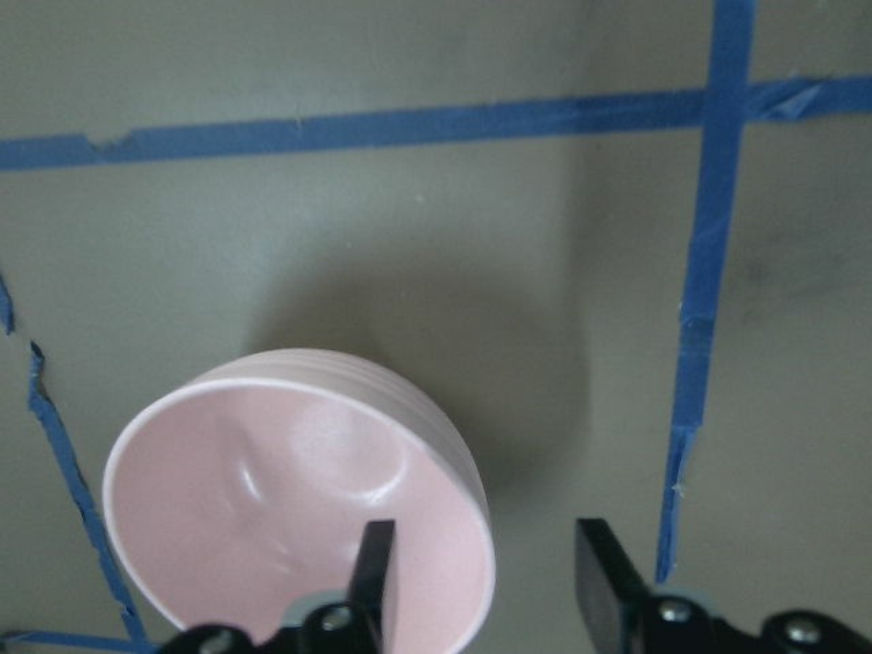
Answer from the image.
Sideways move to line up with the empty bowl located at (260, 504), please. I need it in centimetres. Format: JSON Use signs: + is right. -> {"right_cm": -8.1}
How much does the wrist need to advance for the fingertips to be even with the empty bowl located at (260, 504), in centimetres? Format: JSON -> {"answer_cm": 8.1}
